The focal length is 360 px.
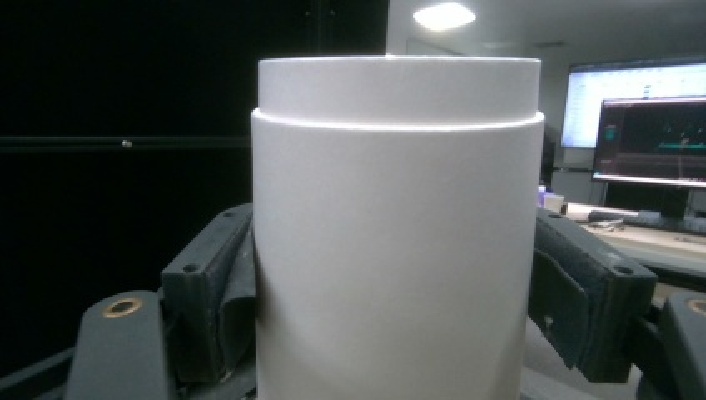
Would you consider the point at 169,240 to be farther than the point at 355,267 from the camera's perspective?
Yes

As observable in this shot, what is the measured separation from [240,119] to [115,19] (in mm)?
437

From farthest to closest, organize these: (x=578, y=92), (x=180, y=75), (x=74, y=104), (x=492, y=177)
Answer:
(x=578, y=92) → (x=180, y=75) → (x=74, y=104) → (x=492, y=177)

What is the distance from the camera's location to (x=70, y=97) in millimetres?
917

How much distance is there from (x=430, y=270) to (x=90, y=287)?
48.43 inches

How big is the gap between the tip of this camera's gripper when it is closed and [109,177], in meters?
1.127

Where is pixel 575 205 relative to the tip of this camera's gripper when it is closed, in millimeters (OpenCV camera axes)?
(1009, 20, 1531)

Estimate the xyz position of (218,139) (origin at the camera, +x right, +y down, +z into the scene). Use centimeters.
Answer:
(-44.6, -20.4, 120.9)

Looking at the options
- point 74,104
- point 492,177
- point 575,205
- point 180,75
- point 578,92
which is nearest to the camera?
point 492,177

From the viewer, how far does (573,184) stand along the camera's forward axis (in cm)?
368.0

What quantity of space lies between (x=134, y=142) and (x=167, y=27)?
0.351 meters

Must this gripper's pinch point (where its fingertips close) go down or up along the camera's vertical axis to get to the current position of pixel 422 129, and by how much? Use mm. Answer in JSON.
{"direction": "up", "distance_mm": 17}

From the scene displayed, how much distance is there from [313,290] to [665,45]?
191.48 inches

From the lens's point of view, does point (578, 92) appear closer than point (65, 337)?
No

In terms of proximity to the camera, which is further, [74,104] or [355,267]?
[74,104]

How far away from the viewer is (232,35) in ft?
3.918

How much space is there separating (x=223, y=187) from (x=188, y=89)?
1.106 ft

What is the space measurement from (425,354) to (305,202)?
3.4 centimetres

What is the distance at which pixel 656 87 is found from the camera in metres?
3.131

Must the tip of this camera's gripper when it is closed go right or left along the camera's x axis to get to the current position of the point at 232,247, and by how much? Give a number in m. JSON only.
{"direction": "left", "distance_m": 0.035}

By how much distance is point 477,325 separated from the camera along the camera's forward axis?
6.6 cm

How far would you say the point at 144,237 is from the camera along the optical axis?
1.094m

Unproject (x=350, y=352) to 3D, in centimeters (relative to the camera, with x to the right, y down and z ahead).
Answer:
(0.0, 2.7, 6.5)

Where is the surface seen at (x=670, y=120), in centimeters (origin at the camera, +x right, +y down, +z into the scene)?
(121.9, -30.4, 137.9)

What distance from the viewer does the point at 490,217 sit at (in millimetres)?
62

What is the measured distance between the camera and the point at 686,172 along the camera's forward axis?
135.0cm

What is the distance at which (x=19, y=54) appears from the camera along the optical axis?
2.766 feet
